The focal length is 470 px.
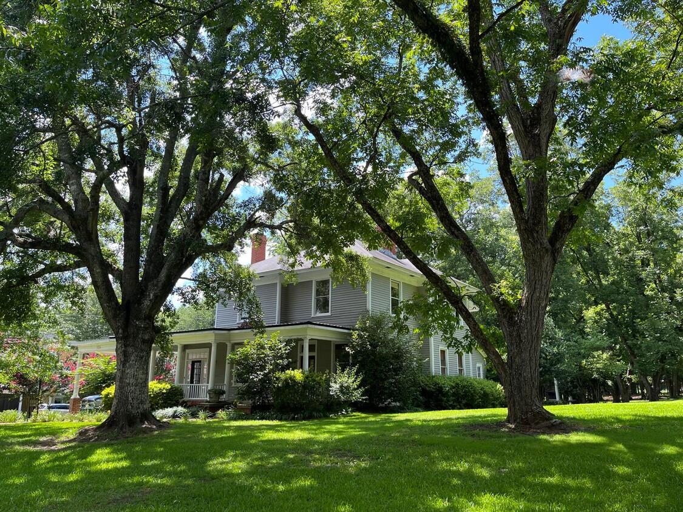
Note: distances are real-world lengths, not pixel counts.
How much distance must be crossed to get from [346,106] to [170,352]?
11039 mm

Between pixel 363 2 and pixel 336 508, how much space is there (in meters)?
9.84

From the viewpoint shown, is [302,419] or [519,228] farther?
[302,419]

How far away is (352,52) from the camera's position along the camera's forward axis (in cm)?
1023

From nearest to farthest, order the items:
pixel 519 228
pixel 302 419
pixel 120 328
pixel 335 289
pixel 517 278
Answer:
1. pixel 519 228
2. pixel 120 328
3. pixel 302 419
4. pixel 335 289
5. pixel 517 278

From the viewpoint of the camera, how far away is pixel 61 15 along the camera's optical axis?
21.9ft

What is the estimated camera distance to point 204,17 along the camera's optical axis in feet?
27.6

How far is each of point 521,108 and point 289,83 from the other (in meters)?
4.72

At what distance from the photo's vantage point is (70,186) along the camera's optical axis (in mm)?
12203

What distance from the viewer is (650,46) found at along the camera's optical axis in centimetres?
1186

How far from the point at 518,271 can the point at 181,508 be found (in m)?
26.7

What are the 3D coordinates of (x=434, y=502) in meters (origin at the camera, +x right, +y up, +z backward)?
(0.90, -2.38, -4.57)

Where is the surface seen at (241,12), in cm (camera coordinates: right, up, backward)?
(-174, 427, -828)

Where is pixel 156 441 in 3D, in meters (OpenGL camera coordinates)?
(-3.74, -3.77, -9.57)

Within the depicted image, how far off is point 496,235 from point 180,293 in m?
25.4

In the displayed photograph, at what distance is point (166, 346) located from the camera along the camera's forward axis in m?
15.3

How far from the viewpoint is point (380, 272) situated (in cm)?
2217

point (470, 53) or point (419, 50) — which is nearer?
point (470, 53)

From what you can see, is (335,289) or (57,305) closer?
(57,305)

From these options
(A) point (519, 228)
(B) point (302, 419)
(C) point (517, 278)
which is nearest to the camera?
(A) point (519, 228)

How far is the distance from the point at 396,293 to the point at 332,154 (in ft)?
44.9

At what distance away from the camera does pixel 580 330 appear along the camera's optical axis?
97.9 feet

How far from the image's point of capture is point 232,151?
12.0m
